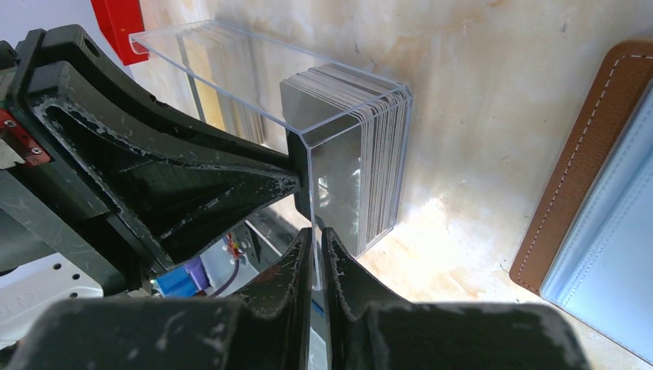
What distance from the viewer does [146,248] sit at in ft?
0.49

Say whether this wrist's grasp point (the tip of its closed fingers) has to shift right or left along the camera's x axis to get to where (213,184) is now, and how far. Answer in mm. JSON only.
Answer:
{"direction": "left", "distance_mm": 50}

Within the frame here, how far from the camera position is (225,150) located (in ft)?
0.56

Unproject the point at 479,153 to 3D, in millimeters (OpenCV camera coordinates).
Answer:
(64, -14, 138)

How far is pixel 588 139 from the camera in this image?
0.10 metres

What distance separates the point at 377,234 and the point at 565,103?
0.362ft

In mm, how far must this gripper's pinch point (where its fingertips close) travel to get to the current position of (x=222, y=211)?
55

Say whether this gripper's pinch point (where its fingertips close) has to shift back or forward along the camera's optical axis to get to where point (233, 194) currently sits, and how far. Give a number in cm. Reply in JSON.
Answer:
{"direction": "forward", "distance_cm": 1.9}

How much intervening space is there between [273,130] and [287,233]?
0.417ft

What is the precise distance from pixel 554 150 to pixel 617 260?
40 mm

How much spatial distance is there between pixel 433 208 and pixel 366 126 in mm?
64

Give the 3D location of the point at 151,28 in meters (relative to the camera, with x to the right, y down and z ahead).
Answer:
(-0.201, -0.182, 0.377)

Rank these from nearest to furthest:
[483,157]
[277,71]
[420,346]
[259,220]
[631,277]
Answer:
[420,346], [631,277], [483,157], [277,71], [259,220]

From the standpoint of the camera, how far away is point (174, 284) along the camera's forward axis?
99.3cm

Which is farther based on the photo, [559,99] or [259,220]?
[259,220]

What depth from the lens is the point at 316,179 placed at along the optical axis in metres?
0.13

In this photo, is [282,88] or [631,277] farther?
[282,88]

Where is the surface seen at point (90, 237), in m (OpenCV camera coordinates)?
(-0.094, 0.020, 0.131)

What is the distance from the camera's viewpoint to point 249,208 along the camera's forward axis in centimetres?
17.8

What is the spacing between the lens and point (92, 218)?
0.440 ft

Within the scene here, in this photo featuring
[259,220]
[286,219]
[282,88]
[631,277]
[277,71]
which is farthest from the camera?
[259,220]

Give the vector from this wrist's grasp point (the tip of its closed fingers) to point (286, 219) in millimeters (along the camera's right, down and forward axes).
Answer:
(-37, 11, 184)

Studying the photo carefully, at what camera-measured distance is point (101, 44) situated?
21.83 inches

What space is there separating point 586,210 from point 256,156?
145mm

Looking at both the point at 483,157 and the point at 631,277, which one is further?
the point at 483,157

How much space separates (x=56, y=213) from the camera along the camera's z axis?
0.381 ft

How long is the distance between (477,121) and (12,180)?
162 millimetres
